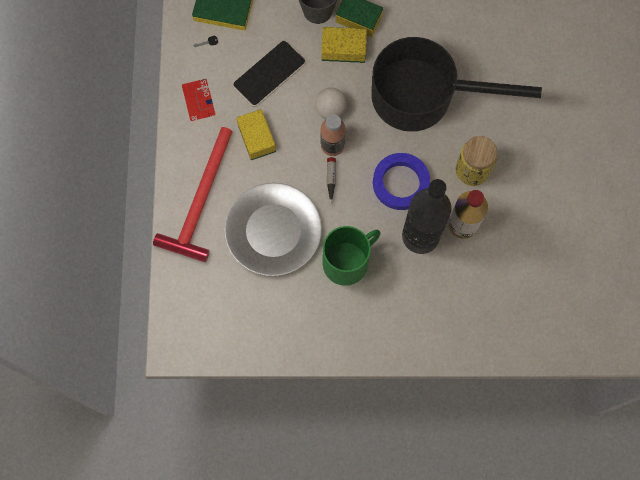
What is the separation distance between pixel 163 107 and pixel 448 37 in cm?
62.0

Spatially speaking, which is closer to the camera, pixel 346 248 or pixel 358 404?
pixel 346 248

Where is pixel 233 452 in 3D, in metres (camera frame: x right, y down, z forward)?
(-0.217, 0.534, 2.515)

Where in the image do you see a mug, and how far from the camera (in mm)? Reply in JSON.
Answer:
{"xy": [347, 254], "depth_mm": 1992}

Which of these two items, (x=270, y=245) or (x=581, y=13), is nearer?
(x=270, y=245)

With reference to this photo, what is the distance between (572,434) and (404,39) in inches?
44.48

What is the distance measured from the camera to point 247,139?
202.0cm

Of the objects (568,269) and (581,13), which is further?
(581,13)

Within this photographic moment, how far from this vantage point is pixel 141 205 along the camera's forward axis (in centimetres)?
269.2

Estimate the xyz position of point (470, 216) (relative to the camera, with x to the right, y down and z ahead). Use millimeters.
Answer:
(283, -44, 1880)

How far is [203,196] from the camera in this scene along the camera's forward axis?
2.004 meters

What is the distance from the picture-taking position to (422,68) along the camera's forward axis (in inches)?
82.73

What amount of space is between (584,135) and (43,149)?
1084mm

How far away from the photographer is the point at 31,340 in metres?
1.815

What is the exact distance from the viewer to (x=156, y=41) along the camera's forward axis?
2.824 meters

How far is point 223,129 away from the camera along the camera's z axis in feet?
6.700

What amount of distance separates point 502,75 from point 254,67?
52.1 cm

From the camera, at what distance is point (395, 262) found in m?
1.991
